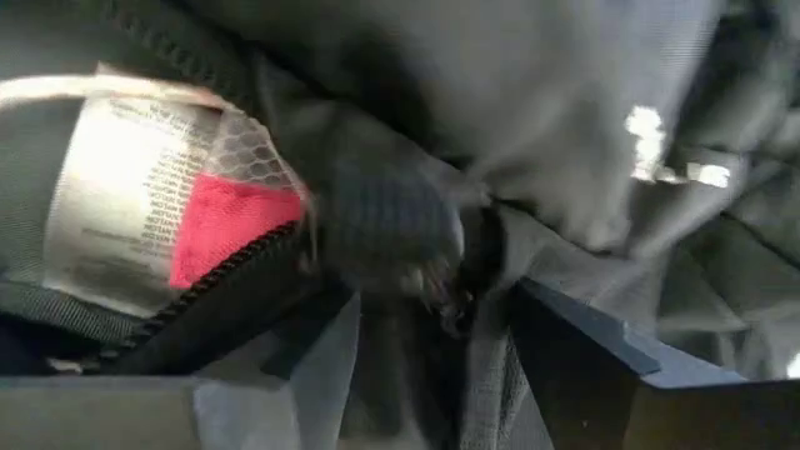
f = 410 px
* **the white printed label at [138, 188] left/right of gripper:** left
